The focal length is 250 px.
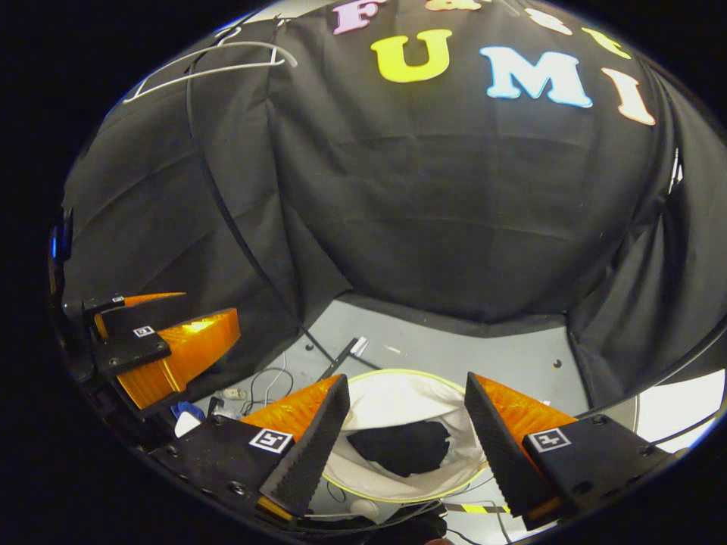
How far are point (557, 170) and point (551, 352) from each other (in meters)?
0.844

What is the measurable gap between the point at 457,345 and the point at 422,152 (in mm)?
900

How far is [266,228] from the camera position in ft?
3.184

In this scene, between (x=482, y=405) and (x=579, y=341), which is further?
(x=579, y=341)

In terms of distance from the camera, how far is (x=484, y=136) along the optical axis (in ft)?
1.778

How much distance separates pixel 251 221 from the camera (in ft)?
3.016

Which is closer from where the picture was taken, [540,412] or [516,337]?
[540,412]

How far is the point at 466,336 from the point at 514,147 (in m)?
0.905

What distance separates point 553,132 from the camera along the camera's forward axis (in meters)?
0.436

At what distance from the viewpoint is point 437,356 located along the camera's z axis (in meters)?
0.966

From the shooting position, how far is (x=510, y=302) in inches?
34.95

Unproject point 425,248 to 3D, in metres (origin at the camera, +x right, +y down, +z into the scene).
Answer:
(0.226, -0.100, 0.860)

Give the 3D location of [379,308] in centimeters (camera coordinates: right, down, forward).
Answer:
(7.8, 21.2, 124.7)

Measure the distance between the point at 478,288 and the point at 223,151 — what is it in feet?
4.036

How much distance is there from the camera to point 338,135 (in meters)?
0.707

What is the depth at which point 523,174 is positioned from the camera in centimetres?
56.5

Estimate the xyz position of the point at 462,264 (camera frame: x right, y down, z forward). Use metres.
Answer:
(0.365, -0.035, 0.845)

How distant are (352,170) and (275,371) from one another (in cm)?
106.7

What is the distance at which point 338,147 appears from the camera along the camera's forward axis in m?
0.736

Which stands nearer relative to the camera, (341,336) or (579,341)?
(579,341)

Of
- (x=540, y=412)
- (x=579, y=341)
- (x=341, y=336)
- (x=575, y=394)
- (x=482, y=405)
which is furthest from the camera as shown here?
(x=341, y=336)

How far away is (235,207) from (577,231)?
1284 mm

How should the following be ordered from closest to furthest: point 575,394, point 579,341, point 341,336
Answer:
point 575,394, point 579,341, point 341,336
